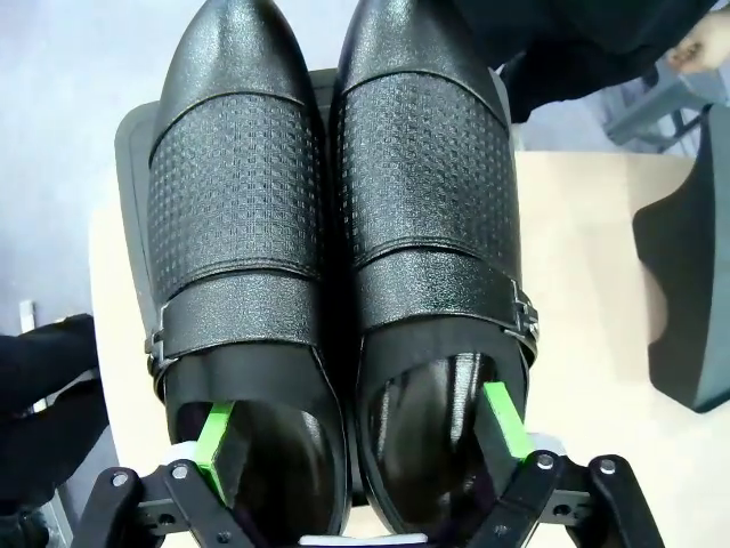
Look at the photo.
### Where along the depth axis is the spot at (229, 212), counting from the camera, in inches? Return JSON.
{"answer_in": 4.7}

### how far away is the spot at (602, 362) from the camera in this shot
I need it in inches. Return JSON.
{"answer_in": 12.4}

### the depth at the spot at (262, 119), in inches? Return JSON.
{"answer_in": 4.9}

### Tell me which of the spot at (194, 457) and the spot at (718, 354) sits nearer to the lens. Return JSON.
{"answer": "spot at (194, 457)"}

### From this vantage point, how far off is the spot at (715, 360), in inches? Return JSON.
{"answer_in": 9.8}

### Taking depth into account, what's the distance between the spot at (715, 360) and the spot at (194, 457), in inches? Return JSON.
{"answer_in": 14.5}

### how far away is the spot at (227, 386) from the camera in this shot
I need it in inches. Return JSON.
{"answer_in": 4.2}

